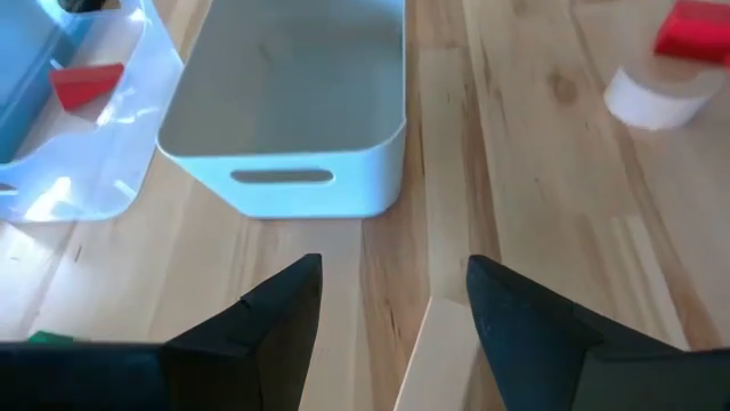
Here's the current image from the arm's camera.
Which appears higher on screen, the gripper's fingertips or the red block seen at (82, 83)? the red block seen at (82, 83)
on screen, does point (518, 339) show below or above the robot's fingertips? below
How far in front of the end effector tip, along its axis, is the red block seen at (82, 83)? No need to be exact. around 26 cm
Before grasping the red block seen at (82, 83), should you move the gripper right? no
